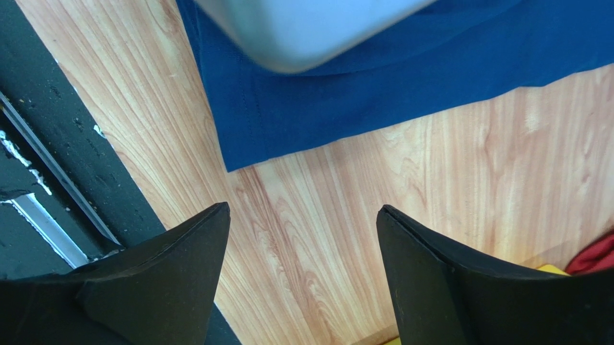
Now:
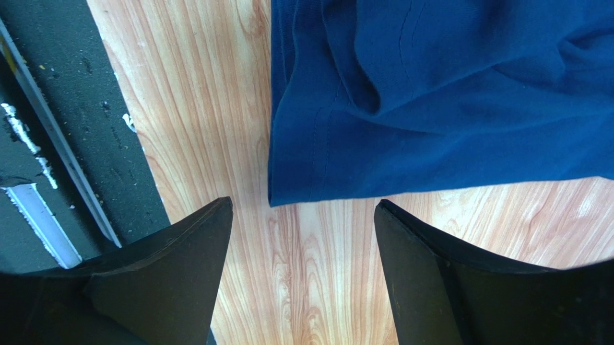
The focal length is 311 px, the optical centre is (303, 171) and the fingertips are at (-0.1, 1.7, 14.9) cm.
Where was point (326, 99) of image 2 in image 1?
[235, 64]
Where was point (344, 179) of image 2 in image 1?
[280, 133]
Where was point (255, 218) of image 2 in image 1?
[224, 191]
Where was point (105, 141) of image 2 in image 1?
[85, 152]
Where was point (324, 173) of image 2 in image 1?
[262, 130]
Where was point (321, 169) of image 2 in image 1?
[257, 127]
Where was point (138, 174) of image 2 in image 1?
[119, 176]
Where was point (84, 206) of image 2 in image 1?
[82, 213]
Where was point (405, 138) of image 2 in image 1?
[321, 85]
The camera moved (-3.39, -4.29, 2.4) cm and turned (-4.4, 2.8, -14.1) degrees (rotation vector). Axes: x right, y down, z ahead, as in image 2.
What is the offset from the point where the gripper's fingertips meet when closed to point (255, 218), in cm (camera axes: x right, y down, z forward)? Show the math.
Match in image 1: (224, 191)
Lens distortion: small
Without the rotation = (224, 191) rotated by (4.4, -2.8, 14.1) degrees = (208, 145)
Shift in y = 145 − 218 = -73 px
Pixels from centre = 145 − 171 = -26 px
Depth = (focal length × move down − pixels from centre × move ahead) / shift = (311 × (-4.29) − (-26) × 2.4) / (-73) = (-1334.19 − (-62.4)) / (-73) = -1271.79 / (-73) = 17.4 cm
Right of the camera = (x − centre x) × depth / focal length = (255 − 303) × 17.4 / 311 = -2.7 cm
Down from the camera = (y − centre y) × depth / focal length = (218 − 171) × 17.4 / 311 = 2.6 cm
From the fingertips = (right, down, depth) − fingertips = (-2.7, 2.6, 17.4) − (-0.1, 1.7, 14.9) = (-2.6, 0.9, 2.5) cm
Between the fingers? no
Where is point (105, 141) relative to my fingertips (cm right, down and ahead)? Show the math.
Match in image 1: (85, 152)
Lens distortion: small
Without the rotation = (85, 152) rotated by (4.4, -2.8, 14.1) degrees = (73, 70)
Shift in y = 70 − 141 = -71 px
Pixels from centre = 70 − 171 = -101 px
Depth = (focal length × move down − pixels from centre × move ahead) / shift = (311 × (-4.29) − (-101) × 2.4) / (-71) = (-1334.19 − (-242.4)) / (-71) = -1091.79 / (-71) = 15.4 cm
Right of the camera = (x − centre x) × depth / focal length = (105 − 303) × 15.4 / 311 = -9.8 cm
Down from the camera = (y − centre y) × depth / focal length = (141 − 171) × 15.4 / 311 = -1.5 cm
From the fingertips = (right, down, depth) − fingertips = (-9.8, -1.5, 15.4) − (-0.1, 1.7, 14.9) = (-9.7, -3.2, 0.5) cm
Between the fingers? no
